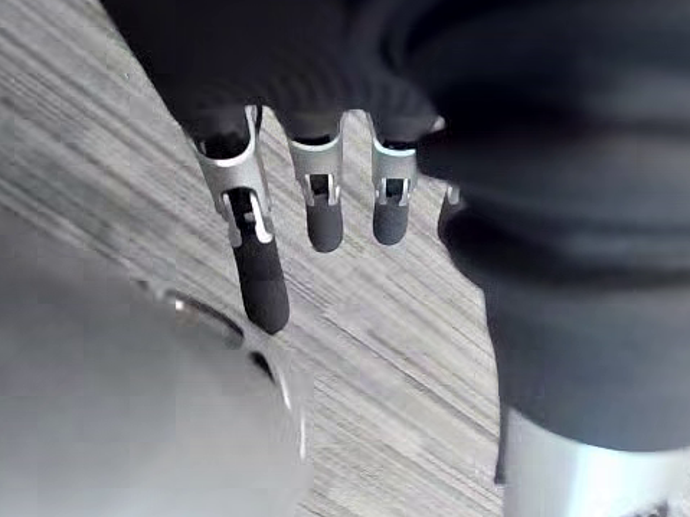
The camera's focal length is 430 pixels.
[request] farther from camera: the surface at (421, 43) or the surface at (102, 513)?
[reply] the surface at (102, 513)
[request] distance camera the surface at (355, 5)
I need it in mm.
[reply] 67 mm
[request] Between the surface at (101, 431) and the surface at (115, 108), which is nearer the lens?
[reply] the surface at (101, 431)
